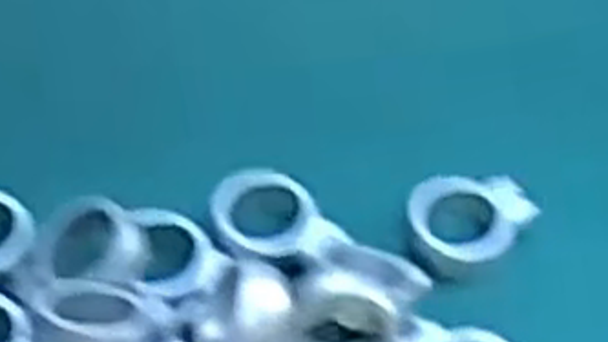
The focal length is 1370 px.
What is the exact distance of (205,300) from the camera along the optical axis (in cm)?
32.3

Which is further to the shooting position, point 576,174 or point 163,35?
point 163,35

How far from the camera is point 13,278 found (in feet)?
1.08

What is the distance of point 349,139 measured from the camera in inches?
18.86

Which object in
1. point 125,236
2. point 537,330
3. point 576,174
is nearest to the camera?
point 125,236

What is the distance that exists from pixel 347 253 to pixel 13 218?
0.08 m

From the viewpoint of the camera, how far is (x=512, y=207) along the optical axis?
352mm

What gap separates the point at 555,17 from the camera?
507 mm

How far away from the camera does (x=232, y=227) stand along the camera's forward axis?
1.122 feet

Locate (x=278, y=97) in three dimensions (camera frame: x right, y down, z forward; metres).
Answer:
(-0.009, -0.026, 0.487)

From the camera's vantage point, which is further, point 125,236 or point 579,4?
point 579,4

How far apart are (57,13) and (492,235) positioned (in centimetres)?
19.3

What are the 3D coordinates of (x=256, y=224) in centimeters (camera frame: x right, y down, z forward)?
(-1.2, 1.3, 34.4)

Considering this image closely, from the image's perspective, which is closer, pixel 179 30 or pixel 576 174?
pixel 576 174

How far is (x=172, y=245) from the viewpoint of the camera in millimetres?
334

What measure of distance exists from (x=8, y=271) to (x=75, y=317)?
3.6cm

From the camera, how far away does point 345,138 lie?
0.48 m

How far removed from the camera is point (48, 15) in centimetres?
46.9

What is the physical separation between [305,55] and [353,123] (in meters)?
0.03

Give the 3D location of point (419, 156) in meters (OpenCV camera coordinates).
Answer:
(0.039, -0.005, 0.462)

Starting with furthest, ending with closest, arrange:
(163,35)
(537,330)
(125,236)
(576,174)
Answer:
(163,35) → (576,174) → (537,330) → (125,236)

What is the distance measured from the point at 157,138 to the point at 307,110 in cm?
5.8

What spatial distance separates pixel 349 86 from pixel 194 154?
0.218 ft
